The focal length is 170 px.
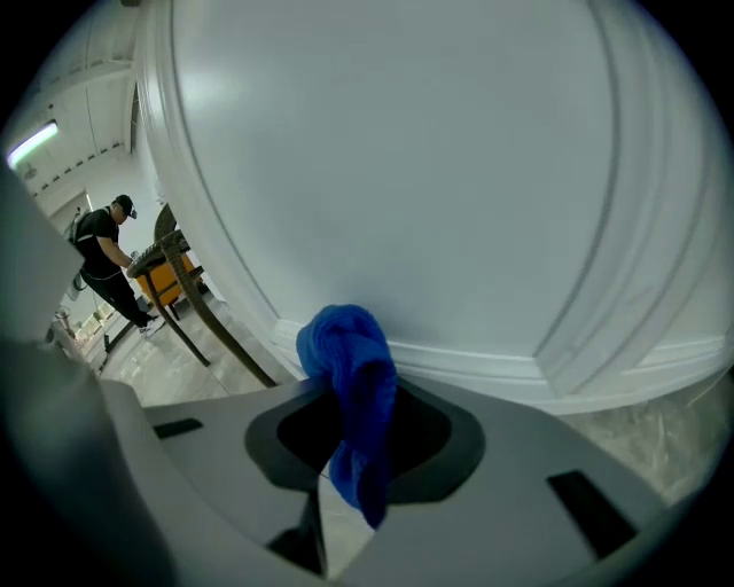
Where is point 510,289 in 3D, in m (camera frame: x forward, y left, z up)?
(0.061, -0.060, 0.000)

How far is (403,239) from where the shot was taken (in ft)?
0.217

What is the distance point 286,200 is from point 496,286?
0.101 m

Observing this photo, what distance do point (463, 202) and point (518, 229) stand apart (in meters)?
0.022

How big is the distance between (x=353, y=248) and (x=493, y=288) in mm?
64

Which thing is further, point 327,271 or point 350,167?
point 327,271

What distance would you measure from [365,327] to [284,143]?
3.65 inches

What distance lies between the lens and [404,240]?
0.217 feet

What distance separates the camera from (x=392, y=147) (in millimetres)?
46

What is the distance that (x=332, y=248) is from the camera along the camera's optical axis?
82mm

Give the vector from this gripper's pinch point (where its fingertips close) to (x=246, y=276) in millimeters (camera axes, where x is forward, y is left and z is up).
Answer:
(23, 96, 64)

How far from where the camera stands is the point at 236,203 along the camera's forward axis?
0.083 m

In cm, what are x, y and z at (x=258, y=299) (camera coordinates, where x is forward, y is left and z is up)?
(14.6, 10.1, -0.9)

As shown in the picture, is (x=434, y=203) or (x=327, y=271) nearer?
(x=434, y=203)

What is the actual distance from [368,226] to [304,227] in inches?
1.33

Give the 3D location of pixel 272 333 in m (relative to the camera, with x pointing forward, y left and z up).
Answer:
(0.176, 0.106, -0.048)

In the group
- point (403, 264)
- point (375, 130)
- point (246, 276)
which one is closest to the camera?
point (375, 130)

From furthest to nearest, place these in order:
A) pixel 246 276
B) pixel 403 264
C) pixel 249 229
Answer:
pixel 246 276 > pixel 249 229 > pixel 403 264

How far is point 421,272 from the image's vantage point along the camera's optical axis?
72 mm

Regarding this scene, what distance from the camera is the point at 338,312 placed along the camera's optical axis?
0.288 feet

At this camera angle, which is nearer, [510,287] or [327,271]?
[510,287]

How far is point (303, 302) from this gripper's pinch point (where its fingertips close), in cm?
6.1

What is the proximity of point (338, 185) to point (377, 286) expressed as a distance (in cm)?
4.9

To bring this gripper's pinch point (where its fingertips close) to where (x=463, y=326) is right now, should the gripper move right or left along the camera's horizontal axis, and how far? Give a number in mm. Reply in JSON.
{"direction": "right", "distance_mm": 56}

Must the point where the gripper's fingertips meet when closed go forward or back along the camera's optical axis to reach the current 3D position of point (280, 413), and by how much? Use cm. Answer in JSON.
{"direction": "back", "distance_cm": 5.3}

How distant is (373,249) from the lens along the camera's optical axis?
0.243 ft

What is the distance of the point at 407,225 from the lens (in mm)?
62
